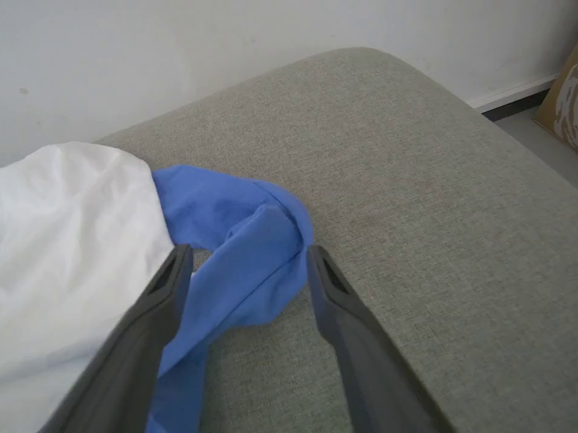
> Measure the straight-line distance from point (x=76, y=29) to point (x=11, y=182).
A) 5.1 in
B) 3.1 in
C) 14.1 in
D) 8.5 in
D
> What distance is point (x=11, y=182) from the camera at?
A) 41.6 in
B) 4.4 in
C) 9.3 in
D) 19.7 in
C
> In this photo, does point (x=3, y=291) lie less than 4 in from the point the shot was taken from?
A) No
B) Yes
A
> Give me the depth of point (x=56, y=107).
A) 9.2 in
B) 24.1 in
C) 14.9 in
C
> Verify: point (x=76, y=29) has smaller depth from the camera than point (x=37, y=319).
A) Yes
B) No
B
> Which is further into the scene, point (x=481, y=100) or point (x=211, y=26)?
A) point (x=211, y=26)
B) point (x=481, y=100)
B
